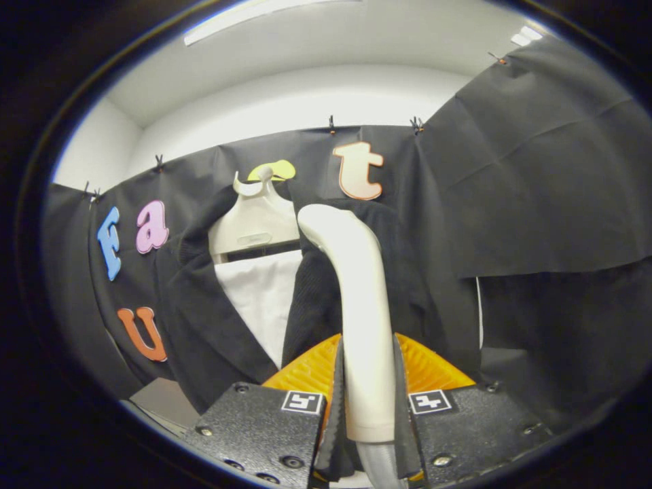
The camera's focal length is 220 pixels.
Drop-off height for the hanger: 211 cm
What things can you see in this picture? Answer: I can see a dark jacket on a pale hanger, a white handheld tool in a gripper, and colorful letters on black cloth.
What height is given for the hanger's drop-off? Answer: 211 cm
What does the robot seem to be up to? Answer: It seems to be holding a white steamer-like tool up to a hanging jacket, perhaps to steam it.
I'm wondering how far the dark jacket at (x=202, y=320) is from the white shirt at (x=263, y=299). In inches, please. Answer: 3.6 inches
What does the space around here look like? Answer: It is an indoor area with white walls and a ceiling light, screened off by black cloth held up with clips.
